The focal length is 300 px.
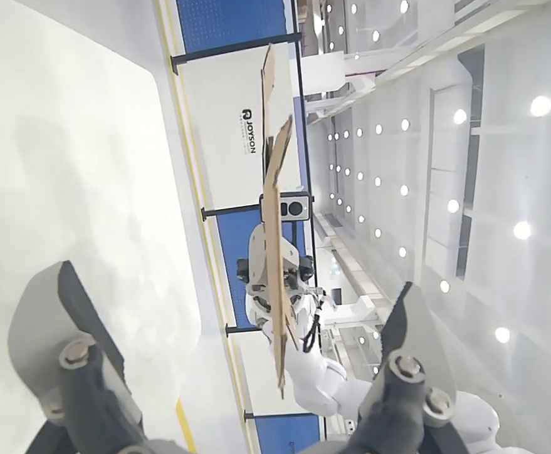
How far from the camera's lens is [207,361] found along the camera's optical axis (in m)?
2.64

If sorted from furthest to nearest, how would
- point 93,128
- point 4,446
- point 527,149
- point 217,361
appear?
point 527,149, point 217,361, point 93,128, point 4,446

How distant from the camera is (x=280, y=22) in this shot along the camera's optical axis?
2.76m

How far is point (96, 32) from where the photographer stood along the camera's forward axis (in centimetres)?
155.7

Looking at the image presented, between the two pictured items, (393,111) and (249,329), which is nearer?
(249,329)

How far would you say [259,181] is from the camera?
312.6cm

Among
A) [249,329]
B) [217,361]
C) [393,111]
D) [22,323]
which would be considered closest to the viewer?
[22,323]

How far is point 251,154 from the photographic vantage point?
10.004ft

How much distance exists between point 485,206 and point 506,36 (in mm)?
2216

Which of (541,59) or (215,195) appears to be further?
(541,59)

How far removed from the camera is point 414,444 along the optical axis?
6.0cm

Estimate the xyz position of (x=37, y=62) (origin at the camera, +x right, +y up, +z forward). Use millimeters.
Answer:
(-227, 161, 279)

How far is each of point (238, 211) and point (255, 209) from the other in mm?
183

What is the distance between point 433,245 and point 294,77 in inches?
165.28

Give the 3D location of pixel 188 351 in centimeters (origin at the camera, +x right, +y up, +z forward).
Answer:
(-19.3, -27.7, 62.9)

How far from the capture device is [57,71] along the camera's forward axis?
1.012 feet

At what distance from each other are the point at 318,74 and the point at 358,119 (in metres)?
2.25

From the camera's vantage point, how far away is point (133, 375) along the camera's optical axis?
14.94 inches

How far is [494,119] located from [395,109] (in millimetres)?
2329

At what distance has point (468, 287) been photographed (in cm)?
491.1

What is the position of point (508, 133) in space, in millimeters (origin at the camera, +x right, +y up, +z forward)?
(3083, 1241, 4269)

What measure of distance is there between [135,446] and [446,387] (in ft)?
0.26

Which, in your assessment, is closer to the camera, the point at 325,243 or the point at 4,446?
the point at 4,446
